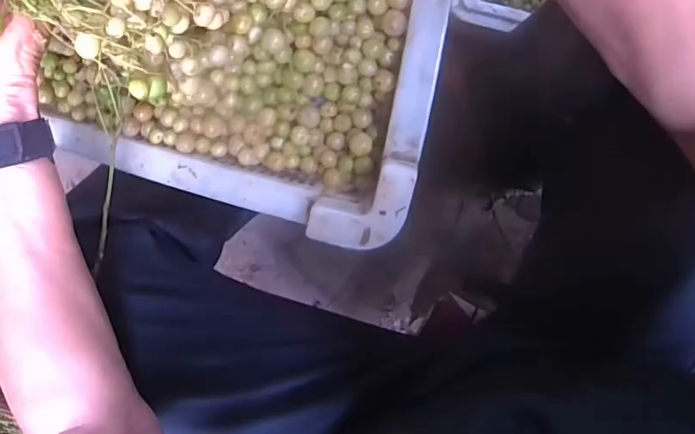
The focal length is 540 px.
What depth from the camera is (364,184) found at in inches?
14.89

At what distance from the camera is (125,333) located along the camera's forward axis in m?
0.323

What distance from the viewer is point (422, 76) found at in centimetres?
33.2

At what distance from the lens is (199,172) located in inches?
14.80

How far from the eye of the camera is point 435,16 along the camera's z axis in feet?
1.037

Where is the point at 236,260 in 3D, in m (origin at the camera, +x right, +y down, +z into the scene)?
(-0.159, 0.065, 0.764)

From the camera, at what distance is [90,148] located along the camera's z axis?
38.3cm

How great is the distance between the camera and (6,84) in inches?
9.09

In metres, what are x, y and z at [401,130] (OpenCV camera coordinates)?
(0.035, -0.055, 0.344)

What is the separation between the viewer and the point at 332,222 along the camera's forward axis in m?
0.348

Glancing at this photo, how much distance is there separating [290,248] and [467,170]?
10.38 inches

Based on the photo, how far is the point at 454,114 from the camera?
67.5 centimetres

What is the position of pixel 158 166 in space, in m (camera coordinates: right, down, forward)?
(-0.140, -0.035, 0.377)
